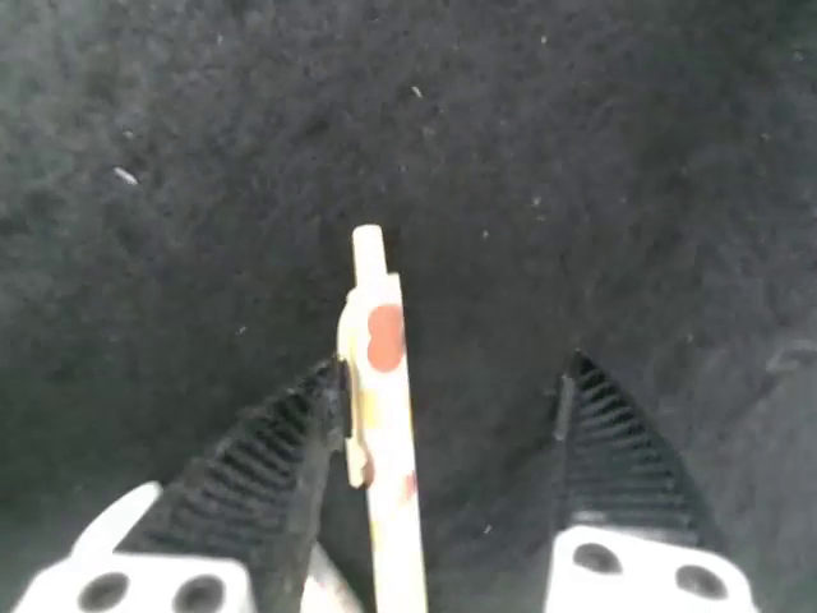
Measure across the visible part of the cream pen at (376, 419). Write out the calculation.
True size ≈ 1.3 cm
Opposite edges: (352, 422), (411, 417)
Size in the image = √((411 − 352)² + (422 − 417)²) = 59 px
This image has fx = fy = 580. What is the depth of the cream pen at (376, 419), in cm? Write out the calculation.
Depth = focal length × true size ÷ size in the image = 580 × 1.3 ÷ 59 = 12.8 cm
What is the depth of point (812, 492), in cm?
14.5
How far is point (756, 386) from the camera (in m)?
0.136
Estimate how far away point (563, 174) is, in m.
0.120
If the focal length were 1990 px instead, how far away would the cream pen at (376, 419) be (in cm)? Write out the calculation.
Depth = focal length × true size ÷ size in the image = 1990 × 1.3 ÷ 59 = 43.8 cm
